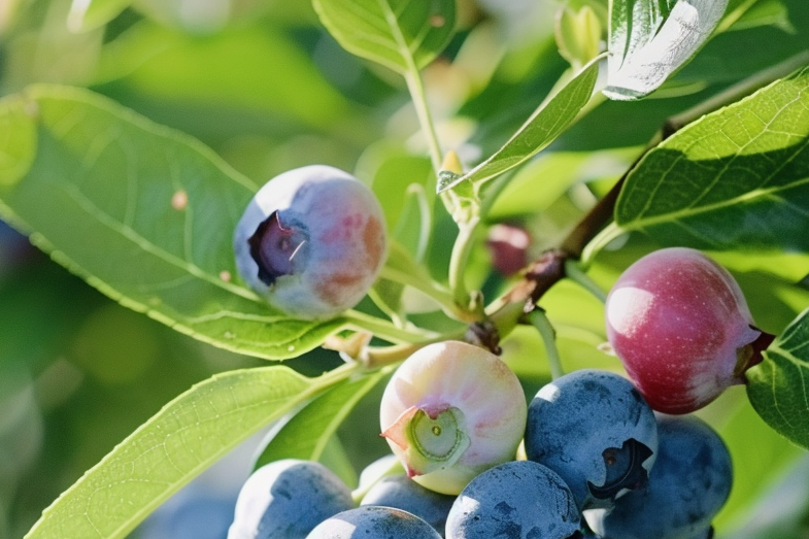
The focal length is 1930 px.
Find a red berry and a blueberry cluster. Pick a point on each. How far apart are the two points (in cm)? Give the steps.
Red berry: at (681, 330), depth ≈ 17.4 cm
Blueberry cluster: at (486, 525), depth ≈ 16.9 cm
Offset in the image plane ≈ 2.5 cm
Depth offset = 17.4 - 16.9 = 0.5 cm
Total distance = √(offset in the image plane² + depth offset²) = √(2.5² + 0.5²) = 2.5 cm
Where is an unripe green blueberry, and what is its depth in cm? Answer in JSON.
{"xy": [452, 414], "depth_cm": 17.5}
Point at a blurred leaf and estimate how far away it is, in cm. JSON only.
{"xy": [129, 213], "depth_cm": 20.7}
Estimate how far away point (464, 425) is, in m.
0.175
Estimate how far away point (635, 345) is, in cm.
17.7
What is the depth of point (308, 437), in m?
0.196
